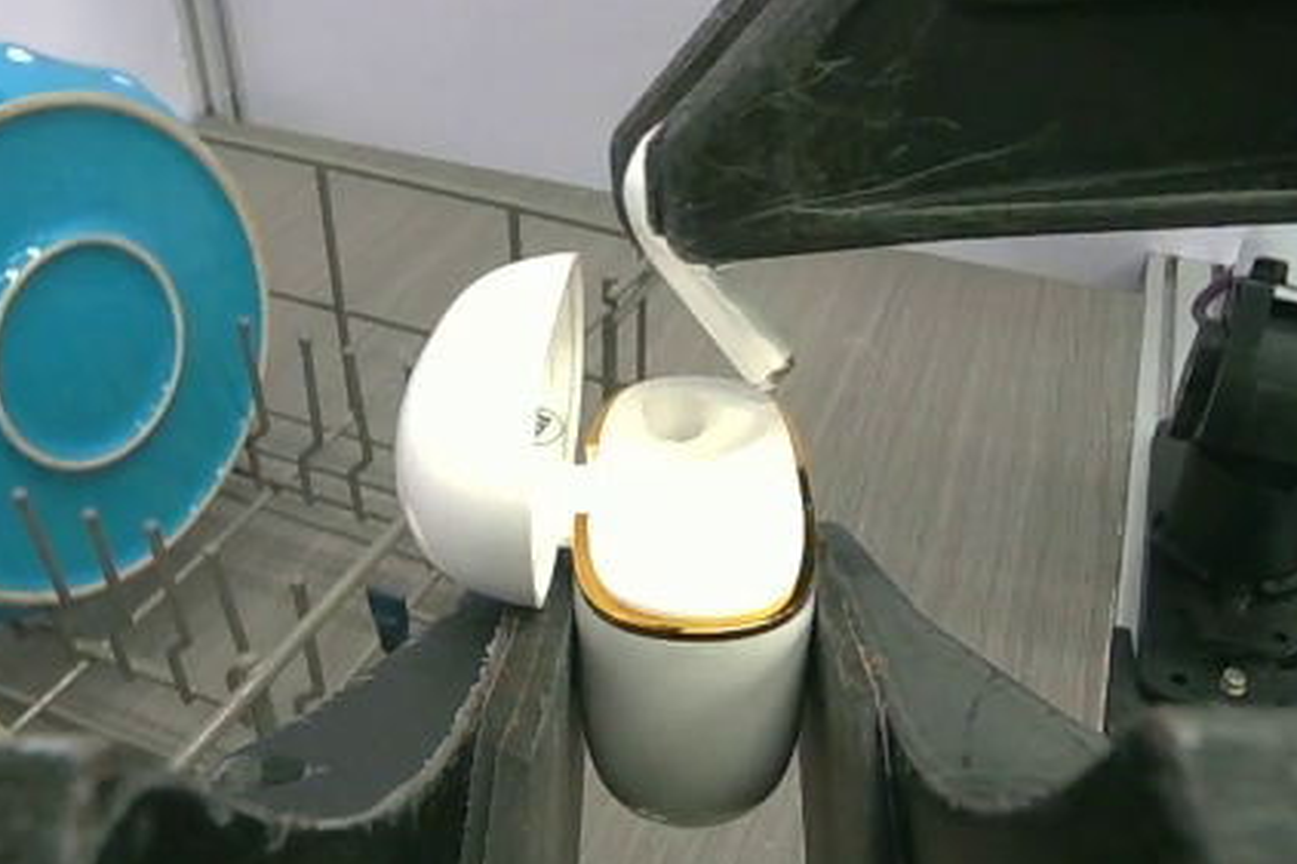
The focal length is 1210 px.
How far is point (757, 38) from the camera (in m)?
0.112
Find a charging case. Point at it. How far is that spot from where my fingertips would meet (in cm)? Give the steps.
Where the fingertips would meet: at (692, 542), depth ≈ 14.9 cm
Charging case: at (677, 502), depth ≈ 11.5 cm
Forward = object depth - fingertip depth = 11.5 - 14.9 = -3.4 cm
Right of the fingertips ≈ -0.1 cm
Down from the fingertips ≈ -0.8 cm
Straight-line distance = sqrt(forward^2 + right^2 + down^2) = sqrt((-3.4)^2 + (-0.1)^2 + (-0.8)^2) = 3.5 cm
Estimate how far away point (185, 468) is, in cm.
45.1
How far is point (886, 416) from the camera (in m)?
0.636
